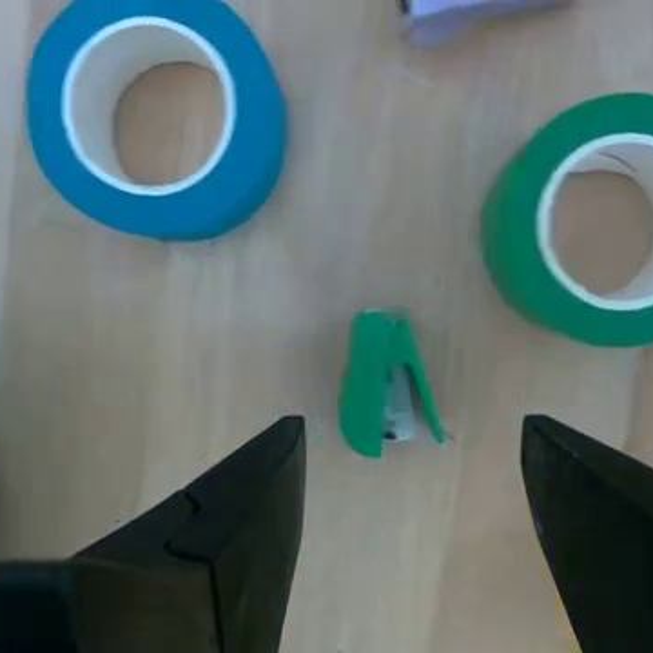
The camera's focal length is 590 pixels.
Question: Give me the range from the camera to the small green staple remover. Spell it out.
Answer: fifteen centimetres

